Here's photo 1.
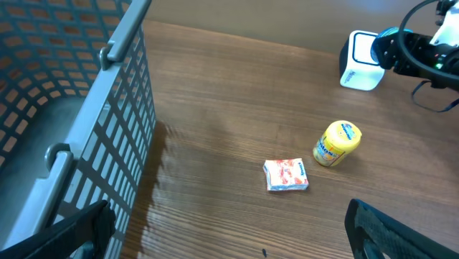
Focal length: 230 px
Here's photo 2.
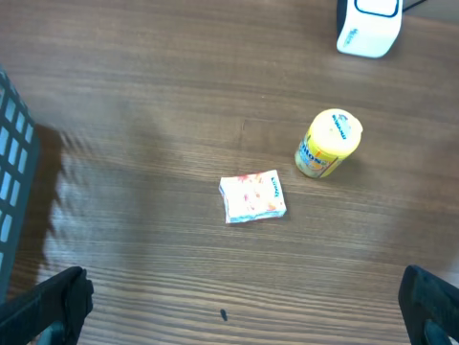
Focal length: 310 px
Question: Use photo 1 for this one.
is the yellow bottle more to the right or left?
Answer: right

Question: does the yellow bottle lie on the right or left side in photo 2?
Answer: right

